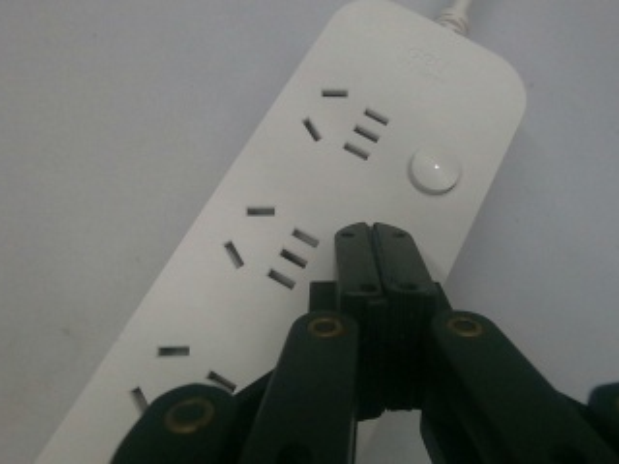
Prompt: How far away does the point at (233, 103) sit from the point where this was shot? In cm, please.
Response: 15.7 cm

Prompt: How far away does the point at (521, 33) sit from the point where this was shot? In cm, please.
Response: 16.8 cm

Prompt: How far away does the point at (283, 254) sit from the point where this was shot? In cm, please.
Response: 11.3 cm

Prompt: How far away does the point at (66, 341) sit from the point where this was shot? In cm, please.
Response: 13.5 cm

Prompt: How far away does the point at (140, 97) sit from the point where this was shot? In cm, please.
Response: 15.6 cm

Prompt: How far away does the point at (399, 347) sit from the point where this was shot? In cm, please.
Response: 7.4 cm

